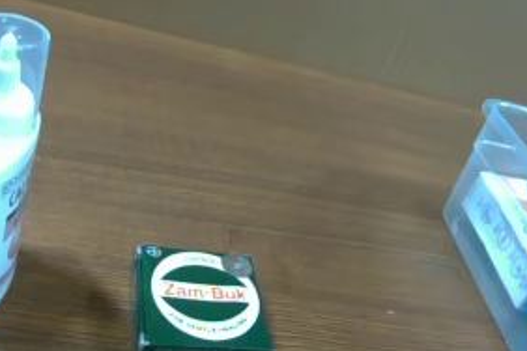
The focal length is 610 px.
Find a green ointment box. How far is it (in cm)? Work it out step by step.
Pixel: (202, 336)
Edge pixels: (135, 312), (262, 312)
Apparent size = 262 - 135 = 127 px
Physical size ~ 6.2 cm
Distance from the camera = focal length * physical size / apparent size = 610 * 6.2 / 127 = 29.8 cm
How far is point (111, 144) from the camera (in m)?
0.430
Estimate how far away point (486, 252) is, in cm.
41.3
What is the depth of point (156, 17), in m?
0.615
